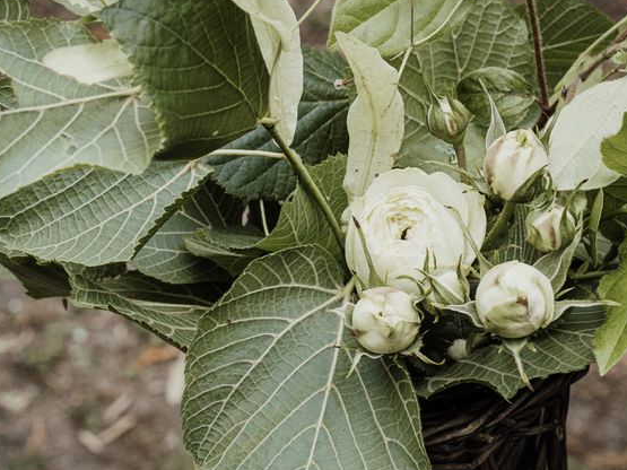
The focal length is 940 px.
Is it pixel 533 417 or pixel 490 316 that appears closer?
pixel 490 316

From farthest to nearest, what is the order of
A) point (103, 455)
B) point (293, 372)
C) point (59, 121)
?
point (103, 455) > point (293, 372) > point (59, 121)

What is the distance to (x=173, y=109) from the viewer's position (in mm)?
417

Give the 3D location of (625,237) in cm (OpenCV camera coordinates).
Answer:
(17, 0, 52)

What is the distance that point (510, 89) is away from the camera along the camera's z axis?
1.91 feet

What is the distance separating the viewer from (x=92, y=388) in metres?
1.57

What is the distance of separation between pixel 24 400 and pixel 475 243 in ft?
4.00

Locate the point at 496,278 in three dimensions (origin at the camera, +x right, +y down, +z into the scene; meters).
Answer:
(0.09, 0.02, 0.45)

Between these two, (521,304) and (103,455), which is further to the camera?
(103,455)

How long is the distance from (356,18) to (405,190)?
122mm

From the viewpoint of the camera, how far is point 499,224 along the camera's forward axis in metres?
0.51

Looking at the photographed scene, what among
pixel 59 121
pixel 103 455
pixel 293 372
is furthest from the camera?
pixel 103 455

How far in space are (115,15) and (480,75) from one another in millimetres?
260

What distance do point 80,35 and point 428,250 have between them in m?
0.21

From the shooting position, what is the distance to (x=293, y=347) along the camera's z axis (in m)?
0.52

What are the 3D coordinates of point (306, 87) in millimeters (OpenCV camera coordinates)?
(-5, -100, 641)

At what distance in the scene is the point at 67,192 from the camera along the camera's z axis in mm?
542

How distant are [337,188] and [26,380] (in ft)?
3.86

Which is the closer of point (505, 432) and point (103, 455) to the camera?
point (505, 432)

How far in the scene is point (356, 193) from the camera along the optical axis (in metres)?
0.53

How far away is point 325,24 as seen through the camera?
7.24ft

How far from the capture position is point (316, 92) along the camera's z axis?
25.3 inches
